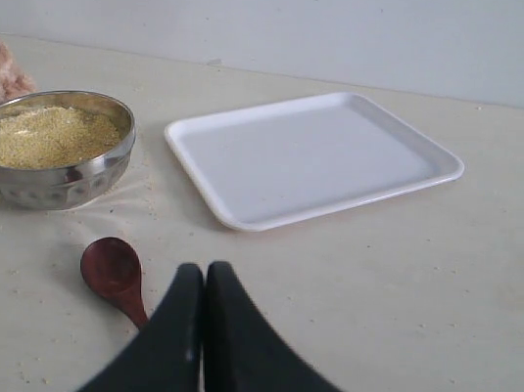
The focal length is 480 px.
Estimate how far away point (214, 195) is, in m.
0.44
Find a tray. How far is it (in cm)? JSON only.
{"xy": [274, 164], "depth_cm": 48.5}
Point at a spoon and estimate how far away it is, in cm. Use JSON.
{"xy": [109, 262], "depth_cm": 36.0}
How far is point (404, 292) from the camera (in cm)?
35.4
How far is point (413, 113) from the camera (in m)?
0.59
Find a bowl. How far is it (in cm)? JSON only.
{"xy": [66, 188], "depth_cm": 37.4}
